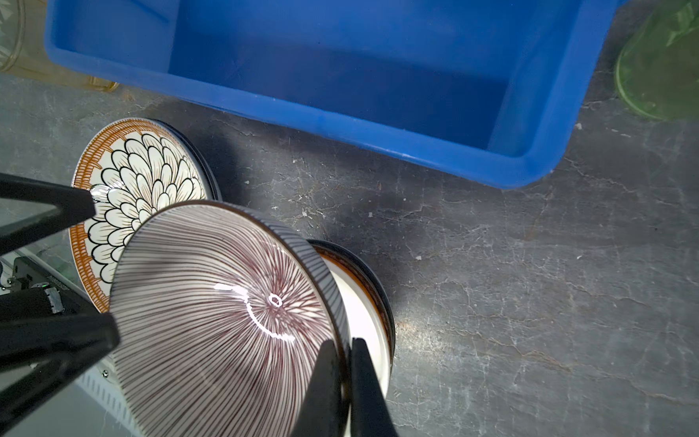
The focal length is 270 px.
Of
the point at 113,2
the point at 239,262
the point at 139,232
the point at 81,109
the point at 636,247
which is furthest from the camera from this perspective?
the point at 81,109

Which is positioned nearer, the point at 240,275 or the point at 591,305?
the point at 240,275

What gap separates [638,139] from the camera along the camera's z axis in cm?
17.6

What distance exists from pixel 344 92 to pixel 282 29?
3.33 inches

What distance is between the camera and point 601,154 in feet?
0.60

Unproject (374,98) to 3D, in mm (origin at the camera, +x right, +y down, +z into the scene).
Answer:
(21, -94, 219)

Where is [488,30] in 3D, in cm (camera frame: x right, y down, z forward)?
(10.1, -12.8, 18.9)

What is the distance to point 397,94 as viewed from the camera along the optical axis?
21.2 centimetres

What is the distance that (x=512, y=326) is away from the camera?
0.21 meters

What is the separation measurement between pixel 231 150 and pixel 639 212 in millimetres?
336

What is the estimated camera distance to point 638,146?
17.6 centimetres

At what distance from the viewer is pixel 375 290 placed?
0.17 metres

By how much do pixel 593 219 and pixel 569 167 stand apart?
0.122ft

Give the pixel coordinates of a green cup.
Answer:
(677,63)

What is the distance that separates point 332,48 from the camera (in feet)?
0.74

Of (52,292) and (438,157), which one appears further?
(52,292)

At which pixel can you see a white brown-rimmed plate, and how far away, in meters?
[366, 322], 0.151 meters

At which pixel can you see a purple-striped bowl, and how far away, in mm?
(218,317), 143 mm

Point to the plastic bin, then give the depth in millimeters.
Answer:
(342, 116), 134 millimeters

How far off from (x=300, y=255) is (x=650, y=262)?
234 millimetres

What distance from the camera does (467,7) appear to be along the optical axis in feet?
0.63
